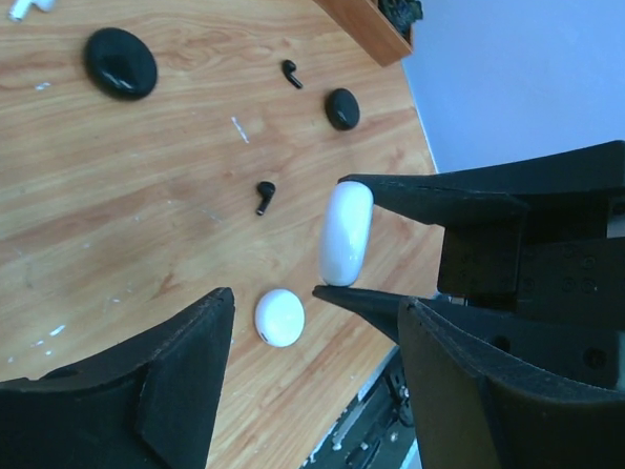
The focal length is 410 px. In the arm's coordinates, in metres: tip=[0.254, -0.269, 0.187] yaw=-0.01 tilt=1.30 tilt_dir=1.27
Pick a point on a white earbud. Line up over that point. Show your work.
White earbud: pixel (17, 13)
Where the gripper would land: (116, 328)
Gap right in the picture ≈ -0.095 m
Gap up in the picture ≈ 0.179 m
Picture right, in the arm's axes = (cos(yaw), sin(yaw)) = (cos(-0.01), sin(-0.01)) = (1.000, -0.010)
Picture up, in the arm's axes = (-sin(yaw), cos(yaw)) = (0.010, 1.000)
Move = gap right × picture right + gap up × picture up = -0.095 × (1.000, -0.010) + 0.179 × (0.010, 1.000) = (-0.093, 0.180) m
Target = tip + move = (0.254, -0.269) + (-0.093, 0.180) = (0.161, -0.089) m
Distance to move = √((-0.093)² + 0.180²) = 0.203 m
Already lined up (within 0.02 m)? 0.203 ≥ 0.02, so no
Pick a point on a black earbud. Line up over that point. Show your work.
Black earbud: pixel (288, 65)
Where the gripper would land: (116, 328)
Gap right in the picture ≈ 0.121 m
Gap up in the picture ≈ 0.279 m
Picture right, in the arm's axes = (cos(yaw), sin(yaw)) = (cos(-0.01), sin(-0.01)) = (1.000, -0.010)
Picture up, in the arm's axes = (-sin(yaw), cos(yaw)) = (0.010, 1.000)
Move = gap right × picture right + gap up × picture up = 0.121 × (1.000, -0.010) + 0.279 × (0.010, 1.000) = (0.124, 0.278) m
Target = tip + move = (0.254, -0.269) + (0.124, 0.278) = (0.378, 0.009) m
Distance to move = √(0.124² + 0.278²) = 0.304 m
Already lined up (within 0.02 m)? 0.304 ≥ 0.02, so no
